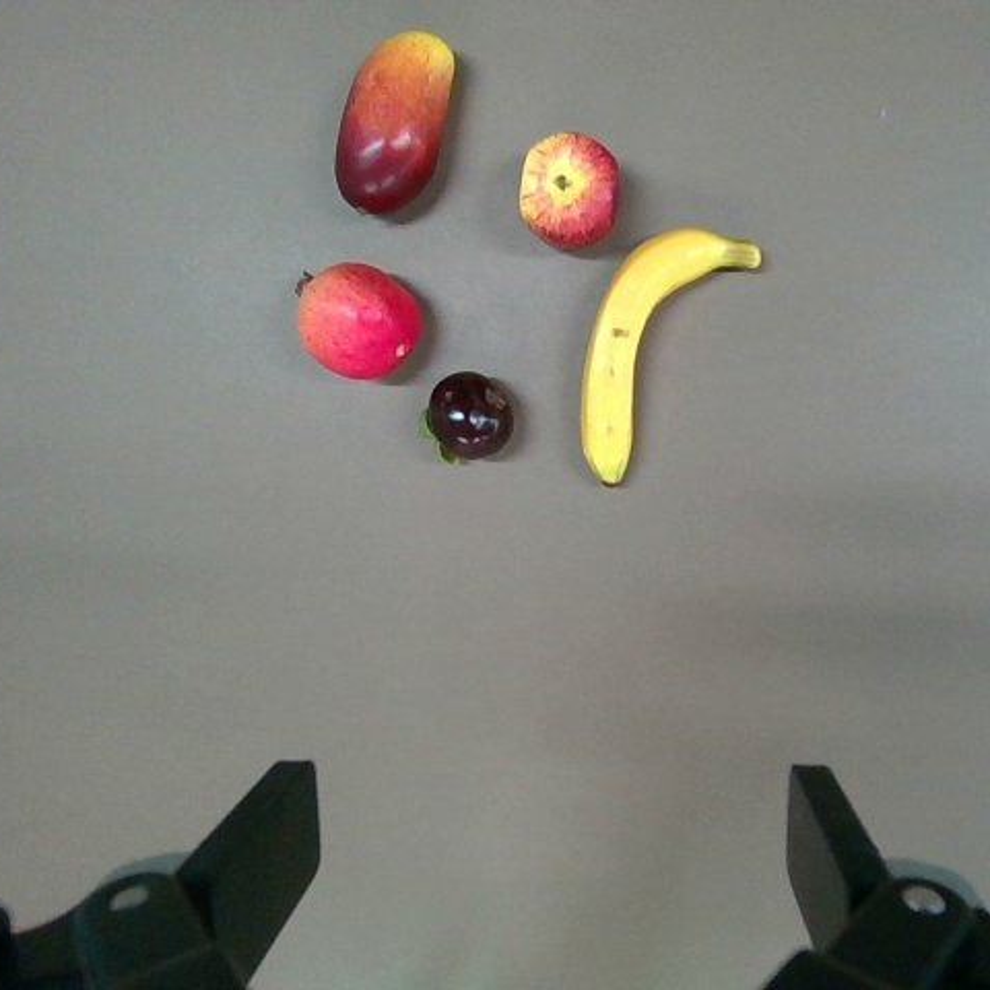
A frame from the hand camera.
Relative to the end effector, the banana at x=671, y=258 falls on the right.
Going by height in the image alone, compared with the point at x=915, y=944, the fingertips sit higher.
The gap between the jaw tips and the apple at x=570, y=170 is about 17.1 inches.
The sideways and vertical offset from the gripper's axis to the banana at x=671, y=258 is 2.2 inches right and 7.6 inches up.
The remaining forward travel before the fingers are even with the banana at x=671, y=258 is 15.3 inches.
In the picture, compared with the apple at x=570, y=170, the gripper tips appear lower.
